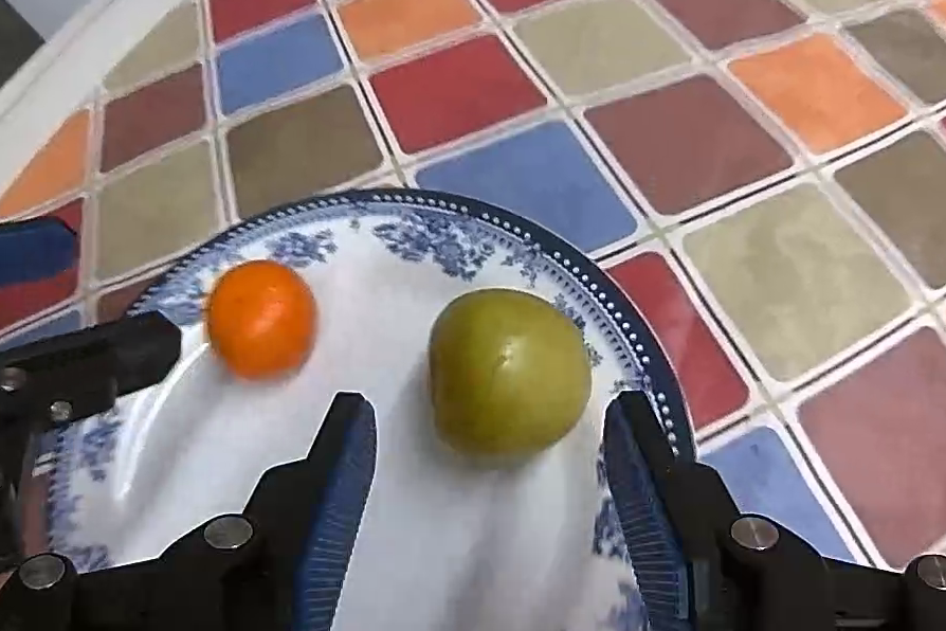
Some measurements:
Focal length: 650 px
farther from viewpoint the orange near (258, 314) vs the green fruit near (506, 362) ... The orange.
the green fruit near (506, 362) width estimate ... 1.7 inches.
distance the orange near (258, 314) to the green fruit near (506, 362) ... 3.3 inches.
